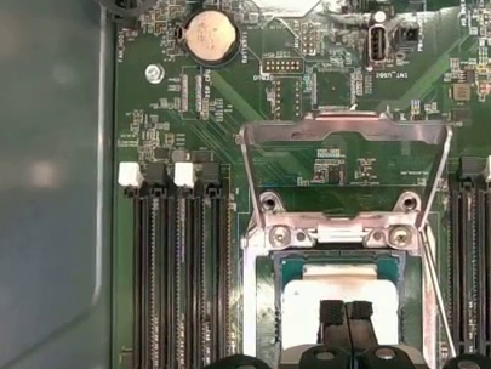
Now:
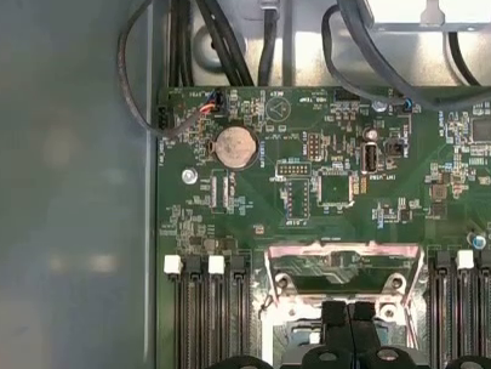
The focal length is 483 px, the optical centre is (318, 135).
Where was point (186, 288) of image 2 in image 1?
[148, 207]
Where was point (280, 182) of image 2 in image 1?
[266, 81]
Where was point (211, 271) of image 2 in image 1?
[178, 183]
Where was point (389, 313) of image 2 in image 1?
[401, 238]
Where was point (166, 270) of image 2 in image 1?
[122, 181]
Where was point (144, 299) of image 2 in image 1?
[97, 221]
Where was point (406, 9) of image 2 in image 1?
out of view
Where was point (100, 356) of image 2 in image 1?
[22, 271]
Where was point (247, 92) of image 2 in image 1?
out of view
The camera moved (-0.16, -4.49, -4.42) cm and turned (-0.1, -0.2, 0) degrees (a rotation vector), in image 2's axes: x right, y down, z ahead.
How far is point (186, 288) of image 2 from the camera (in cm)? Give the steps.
Match in image 1: (148, 207)
Lens distortion: small
Corrected for the turn = (148, 207) rotated by (0.1, 0.2, 0) degrees = (150, 206)
Shift in y = 206 - 288 = -82 px
Pixels from centre = 206 - 135 = 71 px
Depth = (focal length × move down - pixels from centre × move ahead) / shift = (483 × (-4.49) - 71 × (-4.42)) / (-82) = (-2168.67 - (-313.82)) / (-82) = -1854.85 / (-82) = 22.6 cm
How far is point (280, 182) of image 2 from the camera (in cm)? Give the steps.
Match in image 1: (266, 81)
Lens distortion: small
Corrected for the turn = (266, 81) rotated by (0.1, 0.2, 0) degrees = (268, 80)
Shift in y = 80 - 182 = -102 px
Pixels from centre = 80 - 135 = -55 px
Depth = (focal length × move down - pixels from centre × move ahead) / shift = (483 × (-4.49) - (-55) × (-4.42)) / (-102) = (-2168.67 - 243.1) / (-102) = -2411.77 / (-102) = 23.6 cm
